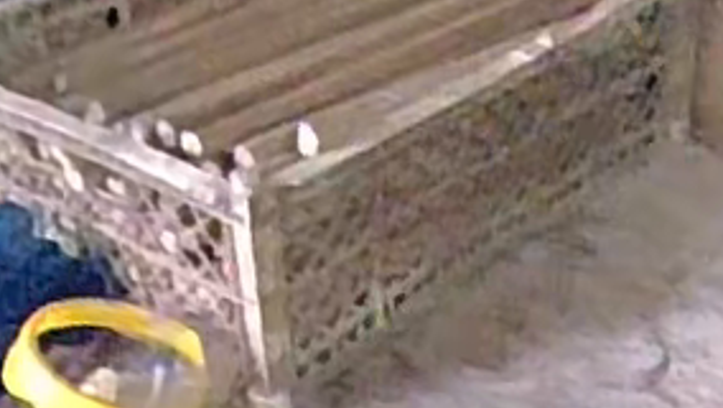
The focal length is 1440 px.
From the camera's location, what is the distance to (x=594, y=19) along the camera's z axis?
86.5cm

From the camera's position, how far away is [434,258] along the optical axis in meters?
0.82

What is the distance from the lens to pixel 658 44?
36.49 inches

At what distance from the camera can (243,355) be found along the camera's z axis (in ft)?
2.44

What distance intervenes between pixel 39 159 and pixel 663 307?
14.18 inches

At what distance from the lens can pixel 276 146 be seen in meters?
0.72

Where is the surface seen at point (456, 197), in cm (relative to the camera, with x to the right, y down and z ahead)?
(5.4, -0.3, 80.6)

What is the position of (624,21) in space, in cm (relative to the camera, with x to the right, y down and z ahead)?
(16.2, -11.1, 88.4)

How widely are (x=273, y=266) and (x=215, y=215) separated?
0.130 feet

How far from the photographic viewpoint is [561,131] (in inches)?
33.43

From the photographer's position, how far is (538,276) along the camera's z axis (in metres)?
0.83

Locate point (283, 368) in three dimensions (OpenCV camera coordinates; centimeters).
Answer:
(-4.0, 8.5, 74.3)

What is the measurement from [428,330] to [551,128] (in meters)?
0.14

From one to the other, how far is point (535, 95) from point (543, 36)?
33 mm

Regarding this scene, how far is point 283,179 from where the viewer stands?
2.282 ft

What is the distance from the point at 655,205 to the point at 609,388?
0.18 m

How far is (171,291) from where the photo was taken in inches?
30.92
